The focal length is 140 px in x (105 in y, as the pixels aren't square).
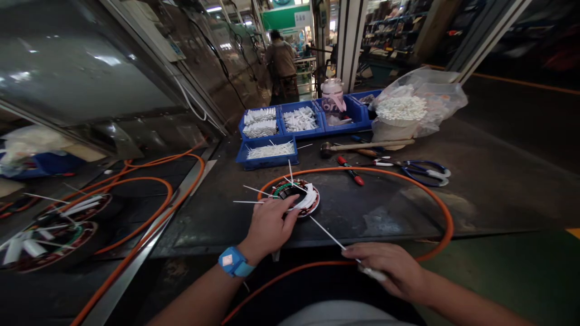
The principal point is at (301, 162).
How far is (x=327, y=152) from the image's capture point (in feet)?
1.574

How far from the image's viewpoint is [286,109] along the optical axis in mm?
666

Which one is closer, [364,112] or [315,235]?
[315,235]

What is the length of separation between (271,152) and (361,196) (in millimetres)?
324

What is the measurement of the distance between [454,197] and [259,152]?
0.550 m

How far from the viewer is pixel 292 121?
58.4 centimetres

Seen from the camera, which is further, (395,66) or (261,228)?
(395,66)

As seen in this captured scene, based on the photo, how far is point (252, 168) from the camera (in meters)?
0.462

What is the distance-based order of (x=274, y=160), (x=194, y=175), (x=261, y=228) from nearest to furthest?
1. (x=261, y=228)
2. (x=274, y=160)
3. (x=194, y=175)

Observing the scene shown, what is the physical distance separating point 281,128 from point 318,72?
46.14 inches

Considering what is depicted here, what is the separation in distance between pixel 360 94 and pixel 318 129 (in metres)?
0.335

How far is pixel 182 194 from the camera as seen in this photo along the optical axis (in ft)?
1.476

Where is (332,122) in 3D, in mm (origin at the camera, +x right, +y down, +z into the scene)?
(126, -213, 574)

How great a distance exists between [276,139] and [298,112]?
218mm

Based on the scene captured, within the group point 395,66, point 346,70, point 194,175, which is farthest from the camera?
point 395,66

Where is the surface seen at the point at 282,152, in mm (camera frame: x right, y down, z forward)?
(-64, -45, 498)

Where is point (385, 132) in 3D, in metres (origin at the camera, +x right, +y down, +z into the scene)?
(0.254, -0.119, 0.426)

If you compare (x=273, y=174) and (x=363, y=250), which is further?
(x=273, y=174)

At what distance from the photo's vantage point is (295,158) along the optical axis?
0.457m

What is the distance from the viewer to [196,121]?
1.901ft

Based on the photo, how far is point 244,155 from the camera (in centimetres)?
49.0

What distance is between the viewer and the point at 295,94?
2824 mm

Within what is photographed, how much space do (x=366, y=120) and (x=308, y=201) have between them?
450 millimetres
